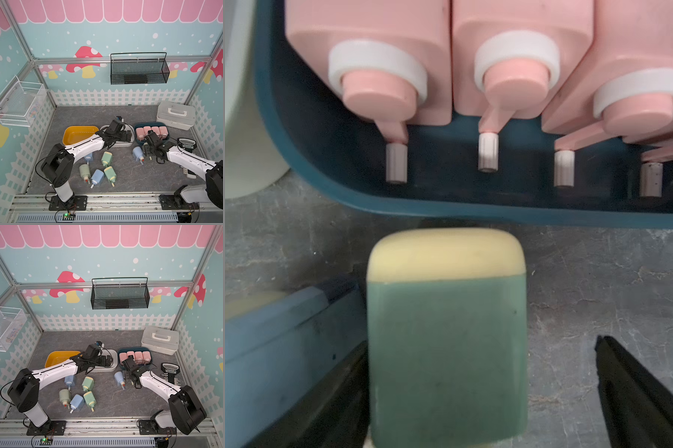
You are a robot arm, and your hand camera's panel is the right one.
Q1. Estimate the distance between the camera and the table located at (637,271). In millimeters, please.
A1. The camera is 154 millimetres from the table located at (637,271).

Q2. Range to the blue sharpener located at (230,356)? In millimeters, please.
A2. Looks like 81 millimetres.

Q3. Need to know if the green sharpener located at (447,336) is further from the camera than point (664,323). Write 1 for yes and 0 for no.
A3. 0

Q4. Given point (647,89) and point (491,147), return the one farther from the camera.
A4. point (491,147)

